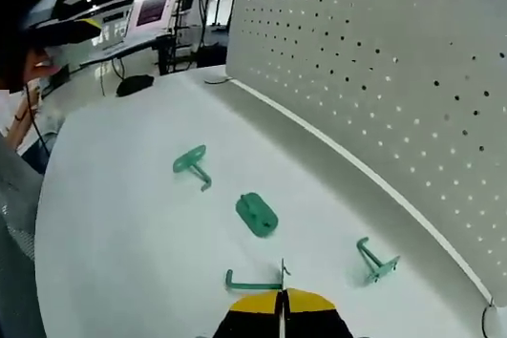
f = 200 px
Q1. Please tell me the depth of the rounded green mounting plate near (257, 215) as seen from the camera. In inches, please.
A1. Around 6.8 in.

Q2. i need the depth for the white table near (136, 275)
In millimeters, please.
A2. Depth: 120 mm.

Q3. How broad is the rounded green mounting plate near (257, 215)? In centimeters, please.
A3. Approximately 2.4 cm.

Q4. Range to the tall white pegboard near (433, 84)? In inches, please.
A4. Approximately 5.5 in.

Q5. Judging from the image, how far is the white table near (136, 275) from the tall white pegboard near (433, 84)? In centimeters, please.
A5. roughly 32.4 cm

